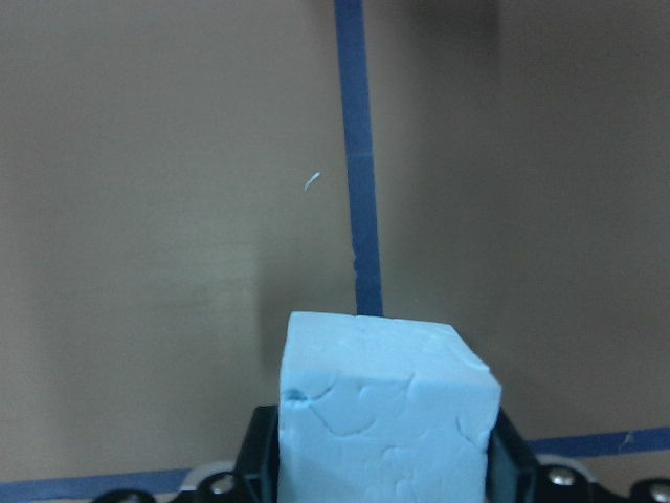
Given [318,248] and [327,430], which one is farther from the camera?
[318,248]

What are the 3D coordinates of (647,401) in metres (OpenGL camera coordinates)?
(0.124, -0.059, -0.193)

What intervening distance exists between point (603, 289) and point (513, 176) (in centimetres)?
5.7

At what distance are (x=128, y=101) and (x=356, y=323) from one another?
0.11 m

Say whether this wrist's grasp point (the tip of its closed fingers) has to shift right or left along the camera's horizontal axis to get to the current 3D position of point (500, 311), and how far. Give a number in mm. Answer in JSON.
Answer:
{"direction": "right", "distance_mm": 50}

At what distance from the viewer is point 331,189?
0.18m

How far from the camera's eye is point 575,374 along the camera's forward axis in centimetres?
19.0

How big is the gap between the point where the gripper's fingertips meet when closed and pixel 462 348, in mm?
39

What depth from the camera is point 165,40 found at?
6.61 inches

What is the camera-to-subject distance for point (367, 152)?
0.17 m

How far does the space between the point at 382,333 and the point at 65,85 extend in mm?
140

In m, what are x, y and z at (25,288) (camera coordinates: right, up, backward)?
(-0.116, -0.013, -0.180)

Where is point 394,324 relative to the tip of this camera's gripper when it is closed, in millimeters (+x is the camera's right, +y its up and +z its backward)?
(8, 32, -17)

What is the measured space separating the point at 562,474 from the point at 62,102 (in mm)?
190

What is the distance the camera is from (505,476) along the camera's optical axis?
128 millimetres

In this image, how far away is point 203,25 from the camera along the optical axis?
0.17 m

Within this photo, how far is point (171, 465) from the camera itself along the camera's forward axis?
19.2cm

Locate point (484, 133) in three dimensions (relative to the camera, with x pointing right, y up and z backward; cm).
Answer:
(5.3, 4.3, -17.5)

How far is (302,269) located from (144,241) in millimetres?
59

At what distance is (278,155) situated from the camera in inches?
6.89

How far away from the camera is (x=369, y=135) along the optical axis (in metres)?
0.17

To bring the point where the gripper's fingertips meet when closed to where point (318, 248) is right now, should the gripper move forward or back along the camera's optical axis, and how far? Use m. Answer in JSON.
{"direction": "forward", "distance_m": 0.020}

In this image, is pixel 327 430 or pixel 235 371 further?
pixel 235 371

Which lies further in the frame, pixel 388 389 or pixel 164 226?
pixel 164 226

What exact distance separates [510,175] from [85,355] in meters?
0.17
